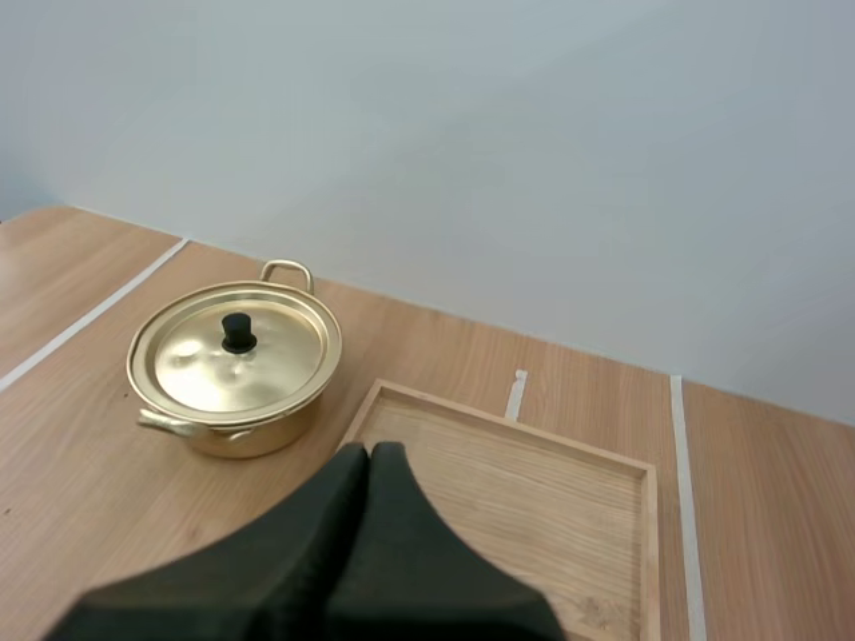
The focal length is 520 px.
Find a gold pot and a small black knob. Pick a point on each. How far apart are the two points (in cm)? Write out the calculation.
Gold pot: at (242, 430), depth: about 38.3 cm
Small black knob: at (238, 330), depth: about 41.0 cm
Difference in the image plane: about 7.5 cm
Depth difference = 41.0 - 38.3 = 2.7 cm
Straight-line distance = sqrt(difference in the image plane^2 + depth difference^2) = sqrt(7.5^2 + 2.7^2) = 8.0 cm
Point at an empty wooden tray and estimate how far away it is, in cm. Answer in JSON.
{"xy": [535, 513], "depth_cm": 41.6}
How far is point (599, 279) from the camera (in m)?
0.521
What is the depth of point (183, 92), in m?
0.530
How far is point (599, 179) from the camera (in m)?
0.458
